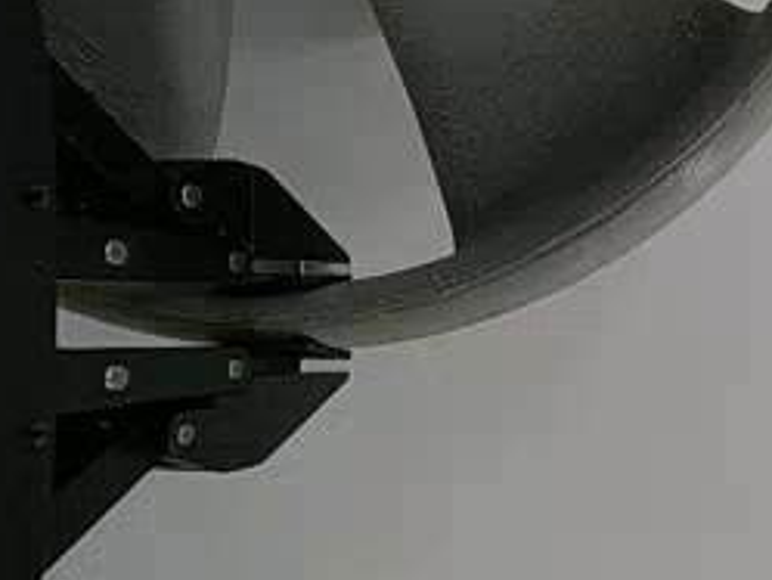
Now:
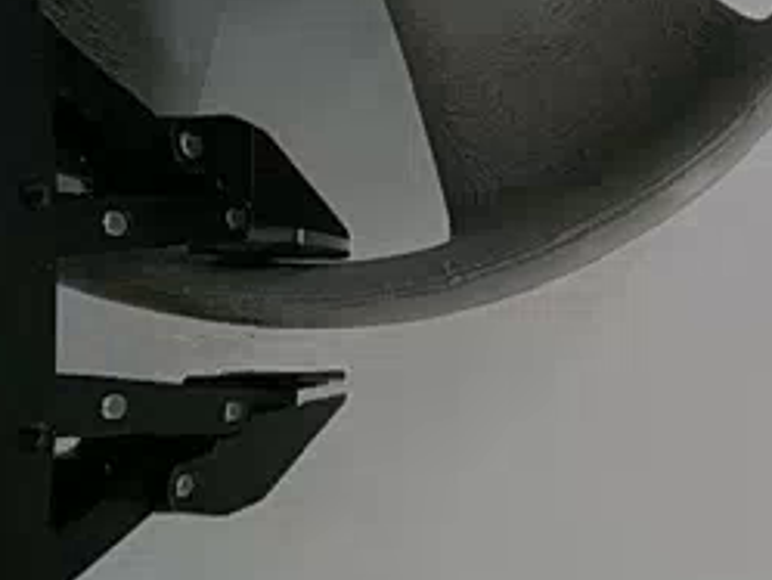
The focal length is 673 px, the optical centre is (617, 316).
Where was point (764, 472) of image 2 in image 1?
[755, 470]
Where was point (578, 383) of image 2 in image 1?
[579, 392]
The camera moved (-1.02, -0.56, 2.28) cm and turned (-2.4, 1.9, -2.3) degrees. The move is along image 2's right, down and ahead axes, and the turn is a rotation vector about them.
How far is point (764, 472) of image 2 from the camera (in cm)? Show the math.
In image 1: (755, 470)
Lens distortion: small
Corrected for the turn = (755, 470) rotated by (2.4, -1.9, 2.3) degrees = (725, 445)
Disparity in x = 725 - 764 = -39 px
Pixels from centre = 725 - 617 = 108 px
Depth = (focal length * move right - pixels from centre * move ahead) / disparity = (673 * (-1.02) - 108 * 2.28) / (-39) = (-686.46 - 246.24) / (-39) = -932.7 / (-39) = 23.9 cm
